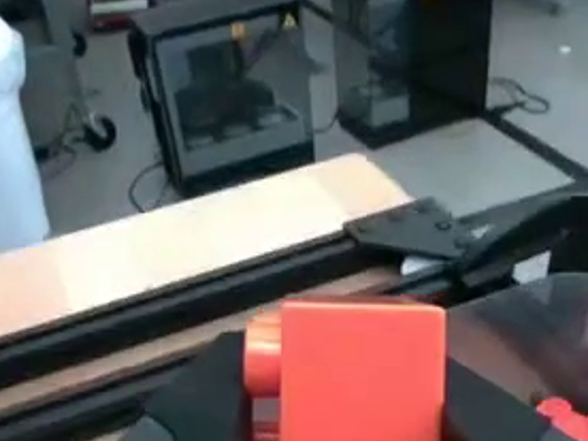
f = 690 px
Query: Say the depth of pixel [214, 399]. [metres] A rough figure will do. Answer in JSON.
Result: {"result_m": 0.08}
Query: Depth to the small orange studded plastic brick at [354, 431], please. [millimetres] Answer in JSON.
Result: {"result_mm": 80}
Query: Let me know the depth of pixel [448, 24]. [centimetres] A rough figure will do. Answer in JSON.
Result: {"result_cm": 215}
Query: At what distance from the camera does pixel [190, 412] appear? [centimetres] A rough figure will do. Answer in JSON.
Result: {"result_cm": 7}
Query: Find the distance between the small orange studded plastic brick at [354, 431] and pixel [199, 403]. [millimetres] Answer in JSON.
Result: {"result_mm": 19}
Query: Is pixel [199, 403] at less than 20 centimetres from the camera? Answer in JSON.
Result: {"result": true}
